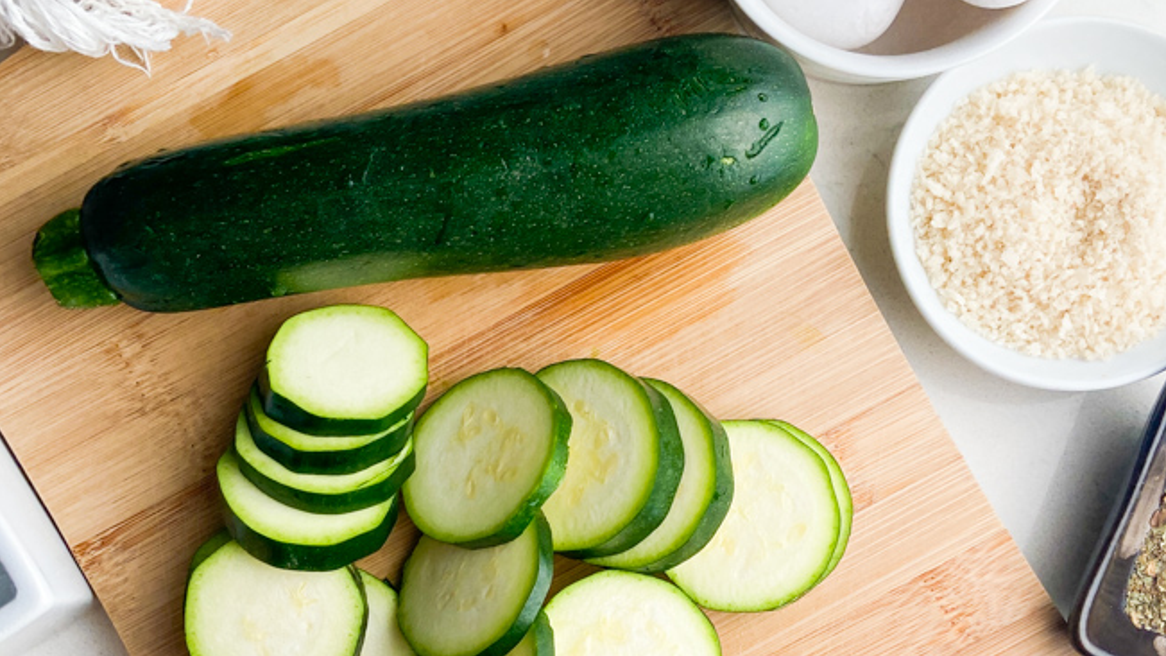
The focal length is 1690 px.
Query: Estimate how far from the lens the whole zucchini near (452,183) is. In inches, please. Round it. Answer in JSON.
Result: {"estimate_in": 14}
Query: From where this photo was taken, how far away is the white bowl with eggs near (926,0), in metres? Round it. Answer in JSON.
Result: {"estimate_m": 0.38}
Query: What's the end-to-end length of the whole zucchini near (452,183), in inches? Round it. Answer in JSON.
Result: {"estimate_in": 7}
